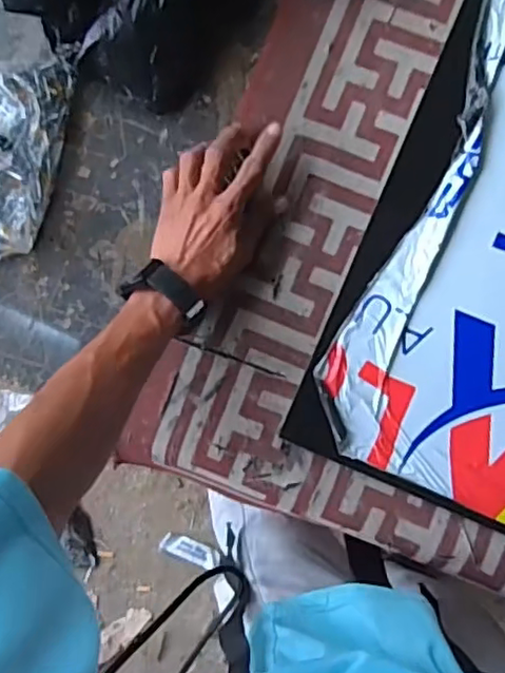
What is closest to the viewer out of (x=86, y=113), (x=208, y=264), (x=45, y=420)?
(x=45, y=420)

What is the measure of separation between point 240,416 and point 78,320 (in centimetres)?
16.9

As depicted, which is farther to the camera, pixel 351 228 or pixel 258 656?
pixel 351 228

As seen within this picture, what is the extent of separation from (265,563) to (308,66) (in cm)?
44.7

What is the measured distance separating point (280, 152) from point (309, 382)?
20.0cm

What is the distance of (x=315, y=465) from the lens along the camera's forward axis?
547 millimetres

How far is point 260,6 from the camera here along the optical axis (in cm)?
57.9

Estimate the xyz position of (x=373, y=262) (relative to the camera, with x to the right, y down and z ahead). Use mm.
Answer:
(101, -62, 556)

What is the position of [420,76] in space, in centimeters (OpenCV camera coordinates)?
(14.0, -21.8, 56.7)

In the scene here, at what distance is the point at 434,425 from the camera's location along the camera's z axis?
1.773ft

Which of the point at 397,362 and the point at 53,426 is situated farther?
the point at 397,362

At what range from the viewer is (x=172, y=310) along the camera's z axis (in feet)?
1.630

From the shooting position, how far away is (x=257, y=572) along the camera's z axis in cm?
58.3

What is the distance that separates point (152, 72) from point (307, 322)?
0.247 m

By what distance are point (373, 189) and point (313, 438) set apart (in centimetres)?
21.6

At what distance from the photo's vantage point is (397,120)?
0.565 m

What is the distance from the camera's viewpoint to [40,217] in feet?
1.870

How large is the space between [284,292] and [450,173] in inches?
6.53

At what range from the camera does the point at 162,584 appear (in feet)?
4.166

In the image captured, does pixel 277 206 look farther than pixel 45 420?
Yes

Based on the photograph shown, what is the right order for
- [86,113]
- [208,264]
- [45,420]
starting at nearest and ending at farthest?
[45,420], [208,264], [86,113]

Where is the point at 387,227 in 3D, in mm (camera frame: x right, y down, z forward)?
(112, -91, 556)

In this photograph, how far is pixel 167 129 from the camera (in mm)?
578
